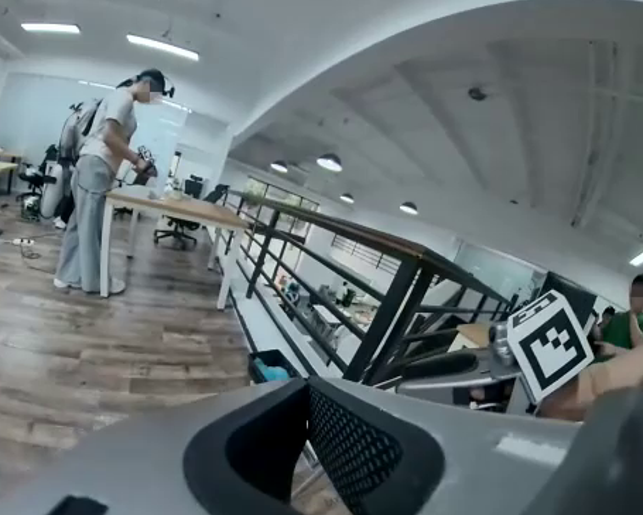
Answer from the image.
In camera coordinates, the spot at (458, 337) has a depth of 970 mm.
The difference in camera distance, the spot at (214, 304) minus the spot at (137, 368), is 914 mm.
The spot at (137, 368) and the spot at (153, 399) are 216 mm apart.
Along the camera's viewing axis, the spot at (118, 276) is 1411 mm out.
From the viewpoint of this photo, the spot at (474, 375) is 169 mm away.
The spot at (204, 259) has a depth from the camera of 2597 mm.
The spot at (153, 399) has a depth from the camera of 692 mm.
